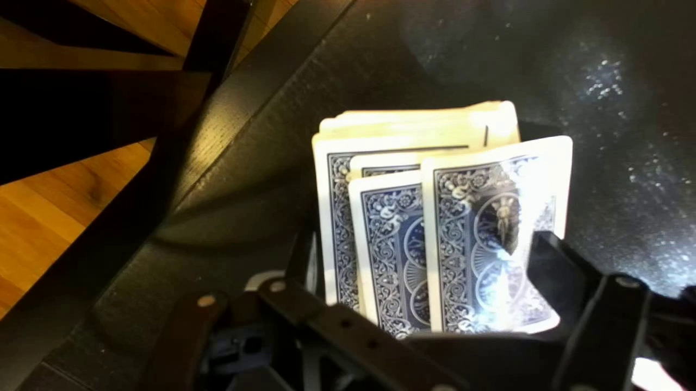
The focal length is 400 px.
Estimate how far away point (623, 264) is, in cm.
17.8
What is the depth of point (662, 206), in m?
0.170
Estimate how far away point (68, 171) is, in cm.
94.7
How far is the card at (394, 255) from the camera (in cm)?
15.5
